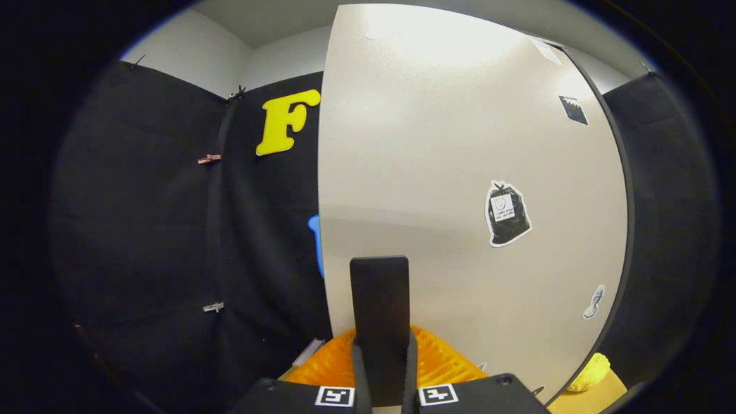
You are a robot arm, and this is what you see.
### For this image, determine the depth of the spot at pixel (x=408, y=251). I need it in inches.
5.9 inches

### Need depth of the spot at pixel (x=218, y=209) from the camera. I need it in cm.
75.3 centimeters

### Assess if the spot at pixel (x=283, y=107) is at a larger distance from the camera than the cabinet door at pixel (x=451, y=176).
yes

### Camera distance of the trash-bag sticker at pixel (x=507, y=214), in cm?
14.9 centimeters

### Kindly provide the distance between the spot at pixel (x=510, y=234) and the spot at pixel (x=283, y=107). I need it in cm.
94.4 centimeters

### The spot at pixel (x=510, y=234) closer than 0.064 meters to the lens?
no

